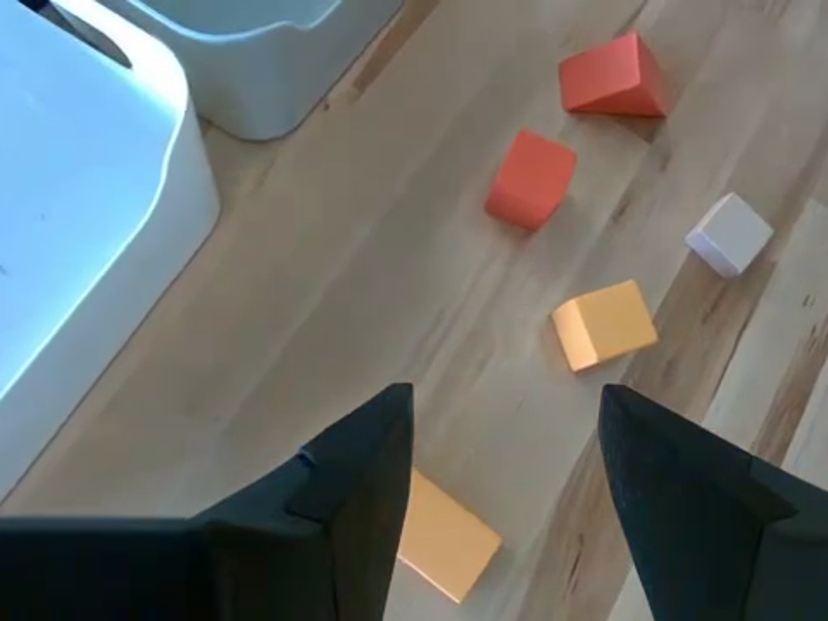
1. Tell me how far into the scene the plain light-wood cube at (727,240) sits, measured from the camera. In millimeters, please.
273 mm.
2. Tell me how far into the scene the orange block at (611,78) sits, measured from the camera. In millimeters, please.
277 mm.
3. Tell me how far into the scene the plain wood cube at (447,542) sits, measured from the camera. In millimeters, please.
220 mm.
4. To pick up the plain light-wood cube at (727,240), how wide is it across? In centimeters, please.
3.4 cm.
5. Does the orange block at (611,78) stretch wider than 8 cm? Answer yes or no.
No.
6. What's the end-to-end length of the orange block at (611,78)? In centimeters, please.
5.1 cm.
